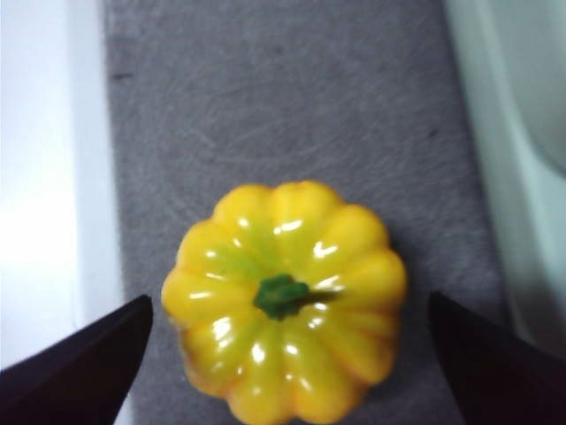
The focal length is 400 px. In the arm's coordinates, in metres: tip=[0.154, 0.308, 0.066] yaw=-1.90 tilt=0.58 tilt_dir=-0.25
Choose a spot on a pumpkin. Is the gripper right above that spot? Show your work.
Pumpkin: pixel (283, 297)
Spot straight below the gripper: (293, 307)
Offset right in the image ≈ -0.002 m
Offset up in the image ≈ 0.003 m
Image right, in the arm's axes = (cos(yaw), sin(yaw)) = (cos(-1.90), sin(-1.90)) = (-0.323, -0.946)
Image up, in the arm's axes = (-sin(yaw), cos(yaw)) = (0.946, -0.323)
Move = offset right × image right + offset up × image up = -0.002 × (-0.323, -0.946) + 0.003 × (0.946, -0.323) = (0.003, 0.001) m
New position = tip + move = (0.154, 0.308) + (0.003, 0.001) = (0.157, 0.309) m
Length of the move = √(0.003² + 0.001²) = 0.003 m
Lined up (within 0.02 m)? 0.003 < 0.02, so yes
